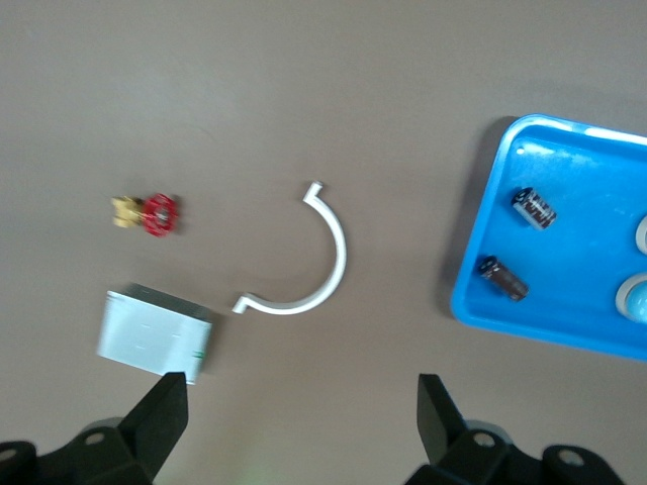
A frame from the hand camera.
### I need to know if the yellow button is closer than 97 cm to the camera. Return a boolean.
Not visible.

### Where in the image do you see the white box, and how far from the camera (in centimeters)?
x=155, y=334, 51 cm

